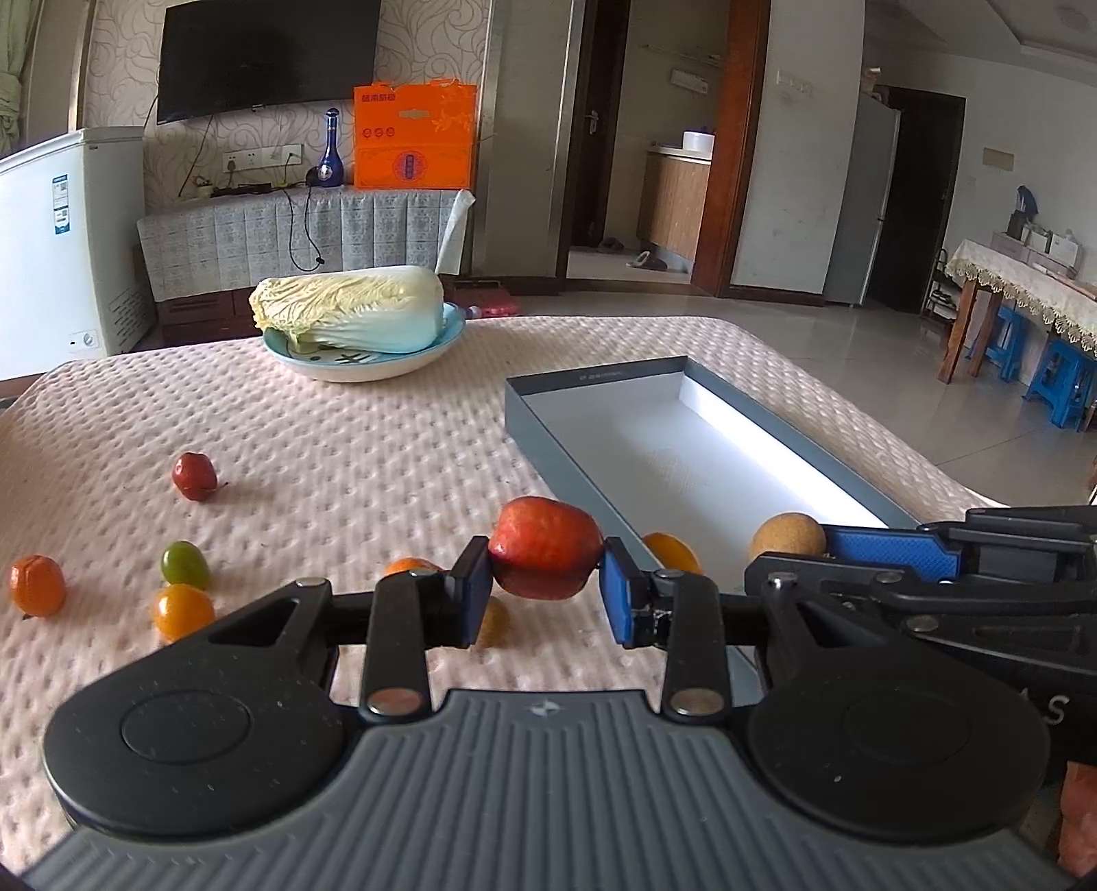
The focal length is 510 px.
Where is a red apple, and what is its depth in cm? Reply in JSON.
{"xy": [546, 545], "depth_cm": 14.0}
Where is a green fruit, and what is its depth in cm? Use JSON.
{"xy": [184, 564], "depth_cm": 21.1}
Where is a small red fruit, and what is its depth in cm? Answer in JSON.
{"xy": [192, 474], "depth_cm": 26.9}
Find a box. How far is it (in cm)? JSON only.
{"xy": [413, 131], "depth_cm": 144.1}
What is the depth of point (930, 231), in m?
3.104
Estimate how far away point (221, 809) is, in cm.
3.5
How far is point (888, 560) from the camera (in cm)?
13.4
